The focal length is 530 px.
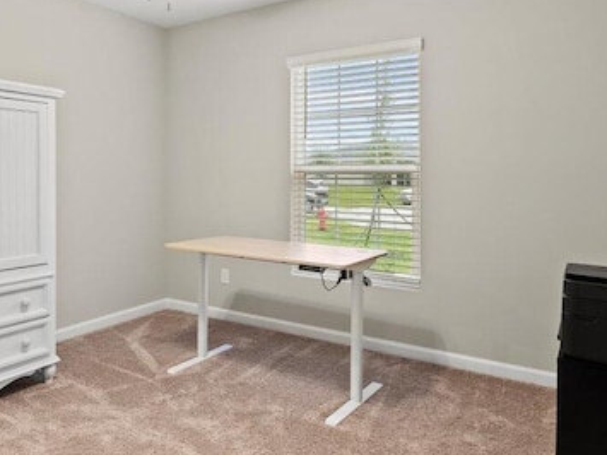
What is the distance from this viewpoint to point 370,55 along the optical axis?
361cm

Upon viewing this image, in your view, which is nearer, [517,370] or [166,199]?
[517,370]

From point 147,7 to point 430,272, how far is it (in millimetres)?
2835

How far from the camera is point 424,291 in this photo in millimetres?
3607

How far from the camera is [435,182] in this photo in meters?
3.53

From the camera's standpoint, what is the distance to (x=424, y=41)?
3.45 m

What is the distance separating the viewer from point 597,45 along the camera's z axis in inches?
119

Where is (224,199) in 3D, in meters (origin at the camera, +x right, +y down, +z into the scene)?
(-0.66, -0.24, 4.30)

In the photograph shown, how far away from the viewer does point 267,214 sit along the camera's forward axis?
13.5ft

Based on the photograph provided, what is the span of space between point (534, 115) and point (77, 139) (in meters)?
3.00

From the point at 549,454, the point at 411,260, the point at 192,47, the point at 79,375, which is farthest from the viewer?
the point at 192,47

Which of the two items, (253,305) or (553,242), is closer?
(553,242)

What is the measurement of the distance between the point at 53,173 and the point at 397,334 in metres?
2.44

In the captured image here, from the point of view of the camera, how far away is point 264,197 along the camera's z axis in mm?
4129

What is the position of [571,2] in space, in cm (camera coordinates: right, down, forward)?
(143, -123, 306)

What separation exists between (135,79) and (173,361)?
2308 mm

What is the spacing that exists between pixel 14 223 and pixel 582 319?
259cm

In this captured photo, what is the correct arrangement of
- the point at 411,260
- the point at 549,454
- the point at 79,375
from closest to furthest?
the point at 549,454, the point at 79,375, the point at 411,260

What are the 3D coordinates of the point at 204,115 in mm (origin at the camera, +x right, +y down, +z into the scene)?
(-843, -947, 4320)

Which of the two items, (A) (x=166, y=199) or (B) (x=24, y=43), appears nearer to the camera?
(B) (x=24, y=43)

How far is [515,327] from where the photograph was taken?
3361 millimetres

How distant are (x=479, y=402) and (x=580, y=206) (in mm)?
1195

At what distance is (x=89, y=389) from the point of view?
9.48ft
